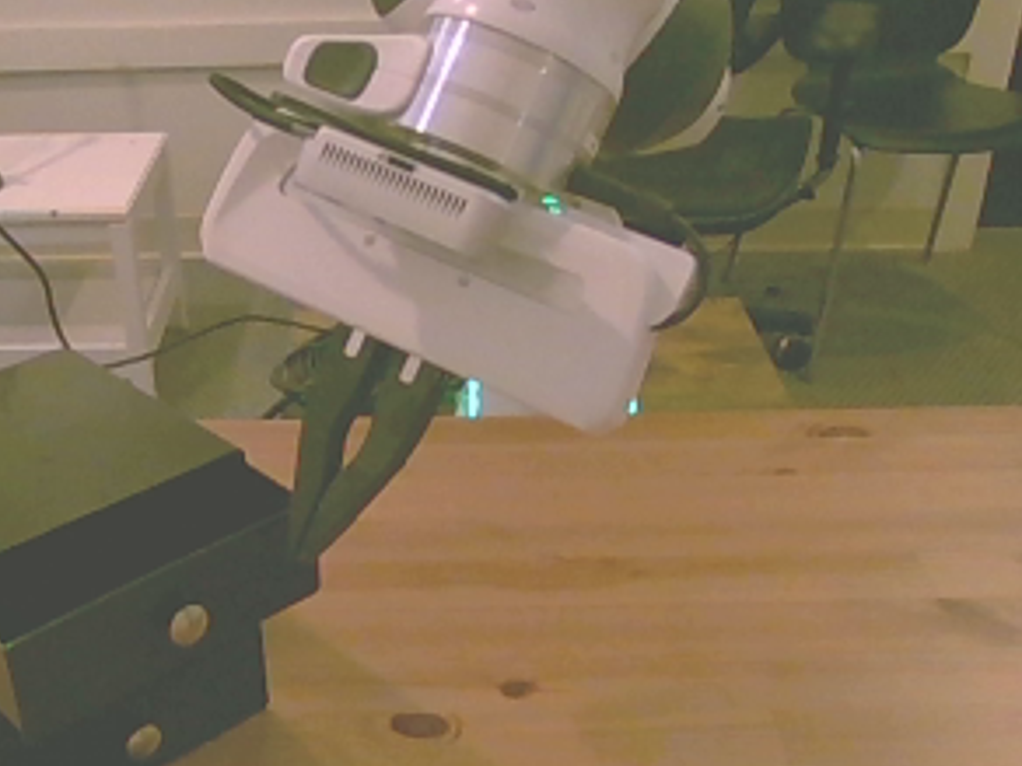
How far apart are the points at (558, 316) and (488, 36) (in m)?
0.109
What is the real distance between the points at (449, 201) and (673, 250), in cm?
8.9
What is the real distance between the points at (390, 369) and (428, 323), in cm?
2.6
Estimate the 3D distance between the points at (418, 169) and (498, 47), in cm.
5.6
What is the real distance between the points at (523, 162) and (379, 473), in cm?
14.1
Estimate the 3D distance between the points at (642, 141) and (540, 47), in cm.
14.4
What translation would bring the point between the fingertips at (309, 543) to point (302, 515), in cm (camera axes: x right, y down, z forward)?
-0.3, -1.2, -1.1
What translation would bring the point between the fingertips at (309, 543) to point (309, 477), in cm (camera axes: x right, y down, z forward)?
0.0, -2.8, -1.2
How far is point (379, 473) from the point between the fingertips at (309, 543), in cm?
4.3
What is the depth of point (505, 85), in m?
0.514
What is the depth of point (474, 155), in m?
0.519
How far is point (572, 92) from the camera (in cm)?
52.0
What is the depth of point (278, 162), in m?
0.574
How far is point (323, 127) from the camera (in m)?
0.557
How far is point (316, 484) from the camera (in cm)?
57.3
